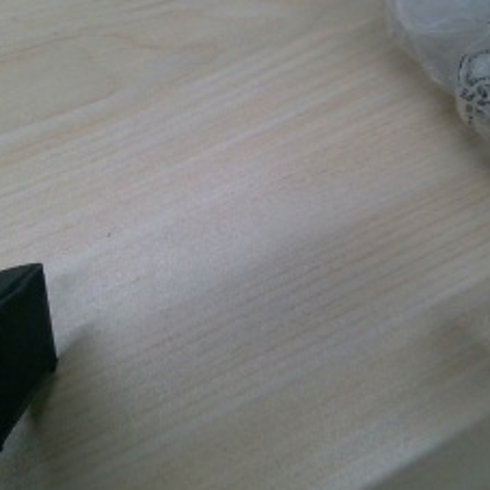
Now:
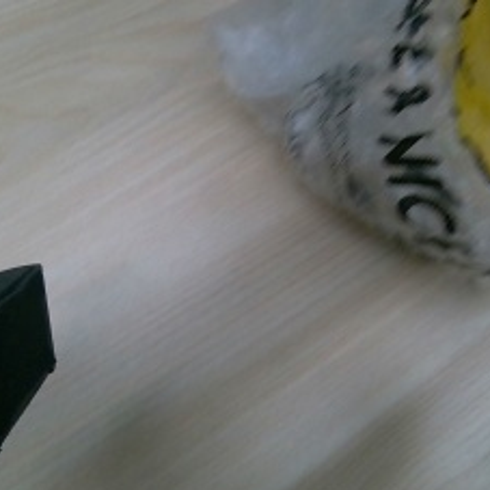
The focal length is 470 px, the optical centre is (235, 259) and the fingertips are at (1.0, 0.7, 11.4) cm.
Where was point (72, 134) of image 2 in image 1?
[198, 69]
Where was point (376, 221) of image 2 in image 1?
out of view
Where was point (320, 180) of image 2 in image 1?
out of view
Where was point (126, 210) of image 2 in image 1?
[258, 153]
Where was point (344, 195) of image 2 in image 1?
out of view
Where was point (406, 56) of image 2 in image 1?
out of view
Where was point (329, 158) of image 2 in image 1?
out of view
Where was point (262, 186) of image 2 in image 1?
[417, 143]
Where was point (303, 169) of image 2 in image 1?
[489, 117]
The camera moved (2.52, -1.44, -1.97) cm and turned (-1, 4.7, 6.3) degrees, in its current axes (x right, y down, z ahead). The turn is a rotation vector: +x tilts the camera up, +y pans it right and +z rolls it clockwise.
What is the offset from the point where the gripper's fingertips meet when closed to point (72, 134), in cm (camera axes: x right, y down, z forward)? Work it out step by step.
In image 1: (198, 69)
Lens distortion: small
Without the rotation = (198, 69) rotated by (1, -4.7, -6.3) degrees = (137, 65)
Disparity in y = 65 - 134 = -69 px
Pixels from centre = 65 - 259 = -194 px
Depth = (focal length · move down - pixels from centre · move ahead) / disparity = (470 · (-1.44) - (-194) · (-1.97)) / (-69) = (-676.8 - 382.18) / (-69) = -1058.98 / (-69) = 15.3 cm
Right of the camera = (x - centre x) · depth / focal length = (72 - 235) · 15.3 / 470 = -5.3 cm
Down from the camera = (y - centre y) · depth / focal length = (134 - 259) · 15.3 / 470 = -4.1 cm
From the fingertips = (right, down, depth) - fingertips = (-5.3, -4.1, 15.3) - (1.0, 0.7, 11.4) = (-6.3, -4.8, 3.9) cm
Would the fingertips close on that exact spot? no
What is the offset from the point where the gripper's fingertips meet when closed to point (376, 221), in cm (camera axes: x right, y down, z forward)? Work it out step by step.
In image 1: out of view, so can't triangulate
Estimated depth ≈ 12.1 cm
Right of the camera = (x - centre x) · depth / focal length = (376 - 235) · 12.1 / 470 = 3.6 cm
Down from the camera = (y - centre y) · depth / focal length = (221 - 259) · 12.1 / 470 = -1.0 cm
From the fingertips = (right, down, depth) - fingertips = (3.6, -1.0, 12.1) - (1.0, 0.7, 11.4) = (2.6, -1.7, 0.7) cm
Would the fingertips close on that exact spot? maybe
